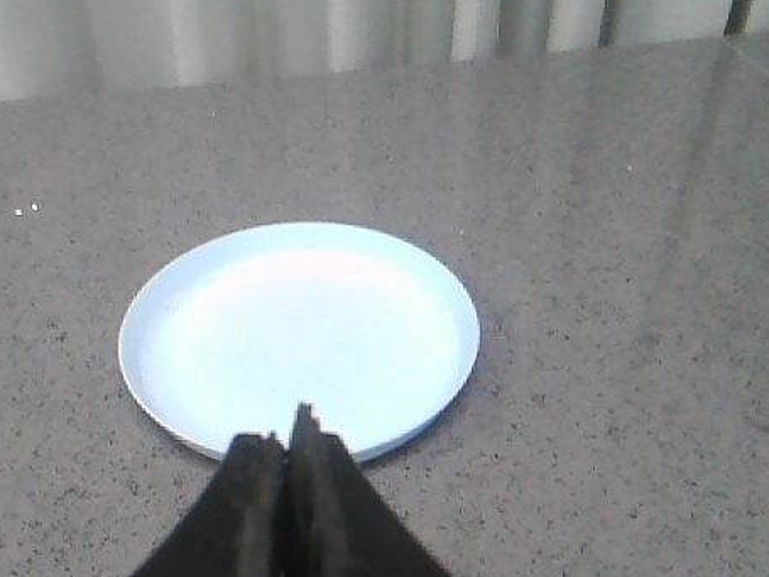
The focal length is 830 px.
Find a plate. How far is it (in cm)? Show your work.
Position in the image: (335, 317)
Edges: (119, 339), (479, 343)
Apparent size = sqrt((479 - 119)^2 + (343 - 339)^2) = 360 px
True size ≈ 18.2 cm
Distance from the camera = focal length * true size / apparent size = 830 * 18.2 / 360 = 42.0 cm
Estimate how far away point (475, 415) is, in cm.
39.8
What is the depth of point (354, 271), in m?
0.483
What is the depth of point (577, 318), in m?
0.445
